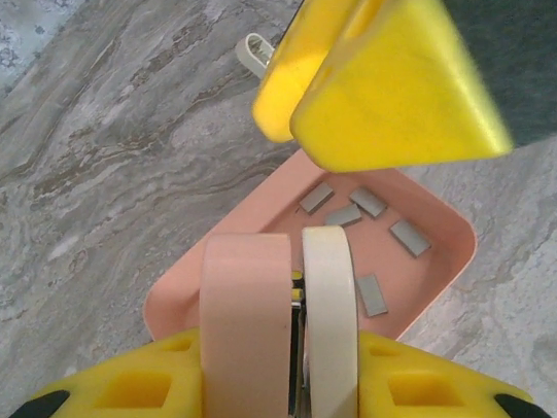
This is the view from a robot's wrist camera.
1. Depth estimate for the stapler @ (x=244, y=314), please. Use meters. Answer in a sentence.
The stapler @ (x=244, y=314) is at a depth of 0.066 m.
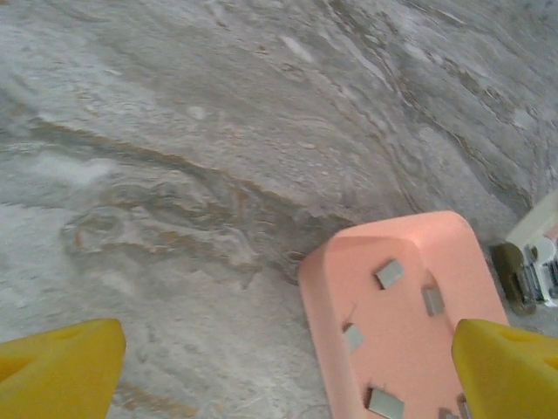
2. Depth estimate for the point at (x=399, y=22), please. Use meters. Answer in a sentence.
The point at (x=399, y=22) is at a depth of 0.365 m.
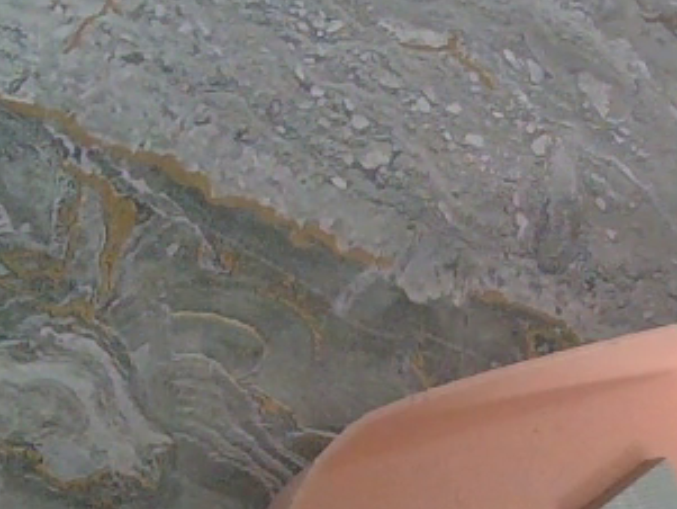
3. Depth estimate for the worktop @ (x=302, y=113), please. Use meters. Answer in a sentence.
The worktop @ (x=302, y=113) is at a depth of 0.170 m.
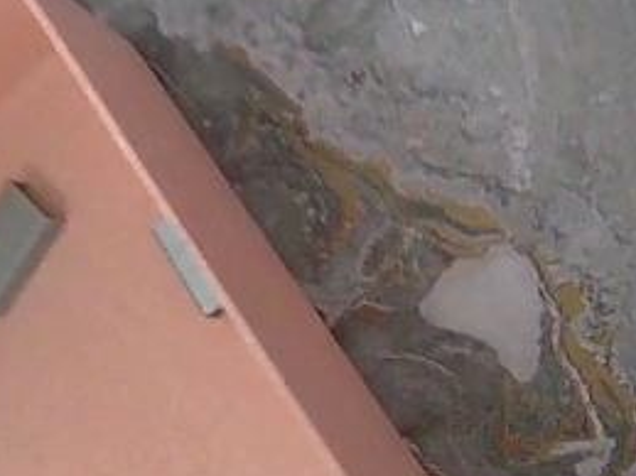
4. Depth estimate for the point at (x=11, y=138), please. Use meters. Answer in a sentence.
The point at (x=11, y=138) is at a depth of 0.191 m.
